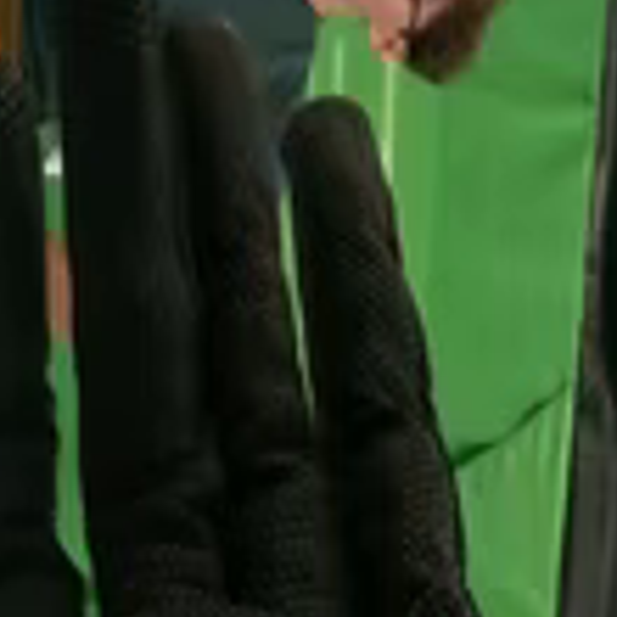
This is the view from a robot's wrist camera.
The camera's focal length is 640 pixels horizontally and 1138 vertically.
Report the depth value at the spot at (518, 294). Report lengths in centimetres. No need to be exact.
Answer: 160 cm.
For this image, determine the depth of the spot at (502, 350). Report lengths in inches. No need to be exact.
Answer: 63 in.
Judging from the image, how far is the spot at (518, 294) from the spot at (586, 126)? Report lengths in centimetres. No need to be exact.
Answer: 29 cm.
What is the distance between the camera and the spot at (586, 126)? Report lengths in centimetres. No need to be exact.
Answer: 163 cm.
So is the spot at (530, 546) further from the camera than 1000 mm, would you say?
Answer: Yes.
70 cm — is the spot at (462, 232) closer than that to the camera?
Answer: No.
